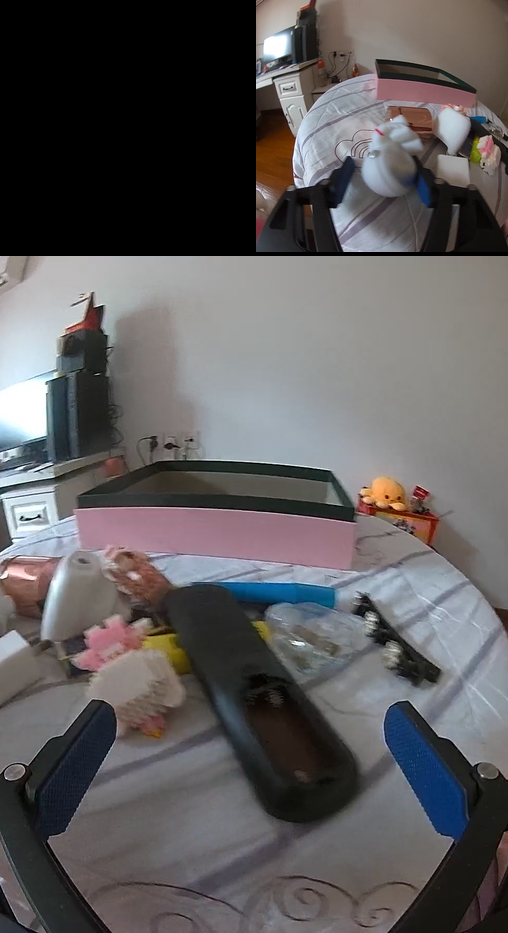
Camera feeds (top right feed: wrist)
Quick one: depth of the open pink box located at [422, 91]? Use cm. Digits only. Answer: 24.1
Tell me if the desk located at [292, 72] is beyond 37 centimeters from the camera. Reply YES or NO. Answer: YES
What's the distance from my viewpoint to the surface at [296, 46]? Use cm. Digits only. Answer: 67.1
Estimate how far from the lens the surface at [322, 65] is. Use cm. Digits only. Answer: 89.2
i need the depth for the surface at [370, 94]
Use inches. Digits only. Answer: 10.1
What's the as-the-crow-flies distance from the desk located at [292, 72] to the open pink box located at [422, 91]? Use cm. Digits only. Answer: 96.1
